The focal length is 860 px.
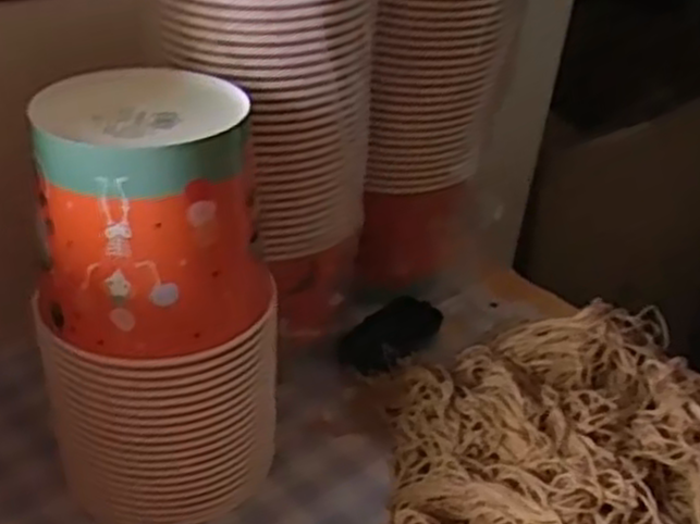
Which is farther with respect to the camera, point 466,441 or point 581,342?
point 581,342

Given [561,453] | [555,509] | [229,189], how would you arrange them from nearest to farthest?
[229,189]
[555,509]
[561,453]

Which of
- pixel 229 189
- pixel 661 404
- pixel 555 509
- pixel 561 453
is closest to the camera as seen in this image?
pixel 229 189

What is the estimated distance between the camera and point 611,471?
0.612 metres

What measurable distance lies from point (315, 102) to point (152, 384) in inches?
8.78

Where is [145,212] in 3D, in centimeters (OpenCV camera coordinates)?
(-11.6, -2.7, 48.5)

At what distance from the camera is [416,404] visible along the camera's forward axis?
2.146ft

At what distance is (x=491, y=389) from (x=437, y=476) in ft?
0.255

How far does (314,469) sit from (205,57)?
1.050 ft

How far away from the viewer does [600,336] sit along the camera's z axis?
2.371 ft

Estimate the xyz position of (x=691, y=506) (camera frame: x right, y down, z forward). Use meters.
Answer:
(0.251, 0.180, 0.628)

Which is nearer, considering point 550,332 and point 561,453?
point 561,453

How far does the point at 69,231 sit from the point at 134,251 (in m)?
0.042

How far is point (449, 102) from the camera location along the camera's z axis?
0.733 m

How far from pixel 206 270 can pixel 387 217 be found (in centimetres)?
33.6

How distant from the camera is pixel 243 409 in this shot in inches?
23.44

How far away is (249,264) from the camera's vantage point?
1.802 ft

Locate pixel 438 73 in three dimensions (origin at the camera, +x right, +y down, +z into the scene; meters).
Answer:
(0.072, -0.153, 0.725)

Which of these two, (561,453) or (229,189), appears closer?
(229,189)

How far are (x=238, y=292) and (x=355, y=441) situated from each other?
217mm

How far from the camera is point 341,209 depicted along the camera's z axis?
66.8 cm

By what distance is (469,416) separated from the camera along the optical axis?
63.4 centimetres

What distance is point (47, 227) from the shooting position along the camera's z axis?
0.506m
